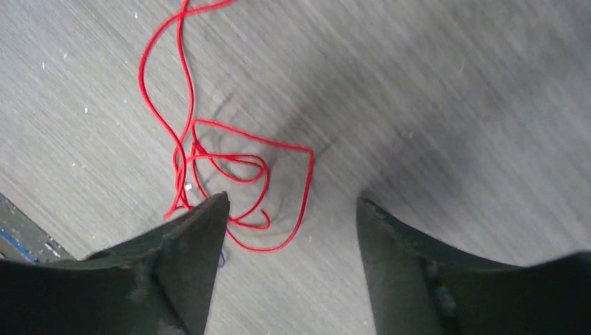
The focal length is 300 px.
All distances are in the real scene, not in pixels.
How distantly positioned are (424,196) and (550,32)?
0.07 m

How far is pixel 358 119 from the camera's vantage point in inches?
5.22

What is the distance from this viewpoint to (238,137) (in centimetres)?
15.8

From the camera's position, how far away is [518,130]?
114 millimetres

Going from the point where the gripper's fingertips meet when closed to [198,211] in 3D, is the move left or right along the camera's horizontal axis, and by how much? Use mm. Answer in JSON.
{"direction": "left", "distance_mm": 36}

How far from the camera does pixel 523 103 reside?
0.358 feet

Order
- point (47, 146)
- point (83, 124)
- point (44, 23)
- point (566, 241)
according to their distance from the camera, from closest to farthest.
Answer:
point (566, 241)
point (44, 23)
point (83, 124)
point (47, 146)

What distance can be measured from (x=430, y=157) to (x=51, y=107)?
0.767 ft

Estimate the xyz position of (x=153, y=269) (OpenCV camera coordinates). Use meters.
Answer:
(-0.035, 0.024, 0.072)

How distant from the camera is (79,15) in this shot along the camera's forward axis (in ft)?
0.51

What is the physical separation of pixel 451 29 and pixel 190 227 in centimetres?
11.4

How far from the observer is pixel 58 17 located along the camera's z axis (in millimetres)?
162

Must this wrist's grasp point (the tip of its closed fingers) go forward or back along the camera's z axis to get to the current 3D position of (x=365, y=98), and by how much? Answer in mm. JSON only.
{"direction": "back", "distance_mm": 22}

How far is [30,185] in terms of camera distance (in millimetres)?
253

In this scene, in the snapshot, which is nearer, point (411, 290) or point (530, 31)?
point (411, 290)

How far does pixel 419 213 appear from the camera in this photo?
143 mm

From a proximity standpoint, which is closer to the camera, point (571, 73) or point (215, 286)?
point (571, 73)

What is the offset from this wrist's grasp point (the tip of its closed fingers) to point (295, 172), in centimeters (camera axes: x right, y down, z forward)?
(0.2, -1.5, 0.7)

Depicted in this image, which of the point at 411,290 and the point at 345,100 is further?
the point at 345,100

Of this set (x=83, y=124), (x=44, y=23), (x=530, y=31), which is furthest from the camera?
(x=83, y=124)

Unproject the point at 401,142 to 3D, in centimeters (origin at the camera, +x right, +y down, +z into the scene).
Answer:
(4.5, -1.1, 13.1)

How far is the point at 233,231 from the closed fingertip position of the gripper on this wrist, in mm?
62

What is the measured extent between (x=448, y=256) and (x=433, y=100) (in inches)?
2.62

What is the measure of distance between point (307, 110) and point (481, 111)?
0.230 feet

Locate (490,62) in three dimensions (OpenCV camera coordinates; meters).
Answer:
(0.069, -0.038, 0.107)

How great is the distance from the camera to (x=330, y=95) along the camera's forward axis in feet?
0.43

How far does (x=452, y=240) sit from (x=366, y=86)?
8.5 centimetres
